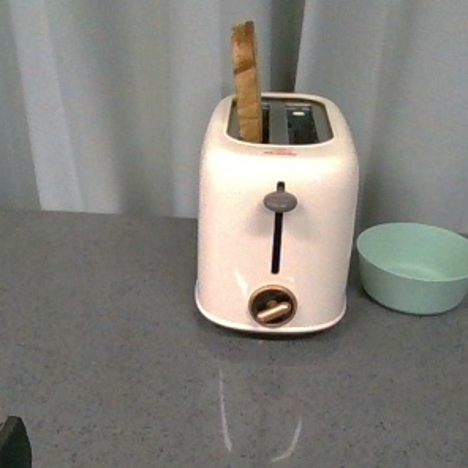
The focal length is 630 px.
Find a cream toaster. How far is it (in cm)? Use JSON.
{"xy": [277, 198], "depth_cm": 46.1}
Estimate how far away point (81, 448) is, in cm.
44.2
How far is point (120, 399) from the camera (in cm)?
48.8
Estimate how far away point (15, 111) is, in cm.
74.6
